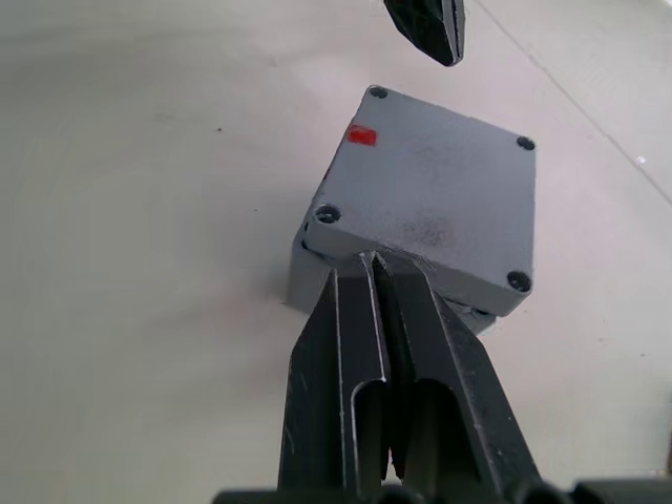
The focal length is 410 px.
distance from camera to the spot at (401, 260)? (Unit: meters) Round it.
0.11 m or so.
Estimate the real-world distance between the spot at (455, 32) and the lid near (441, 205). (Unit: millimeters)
Best guess: 89 mm.
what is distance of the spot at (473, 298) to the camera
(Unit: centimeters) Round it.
Estimated at 12 cm.
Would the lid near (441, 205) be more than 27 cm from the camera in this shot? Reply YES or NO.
NO
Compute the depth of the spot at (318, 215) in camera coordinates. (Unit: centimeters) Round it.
The spot at (318, 215) sits about 12 cm away.
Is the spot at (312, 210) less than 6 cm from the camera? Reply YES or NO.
NO
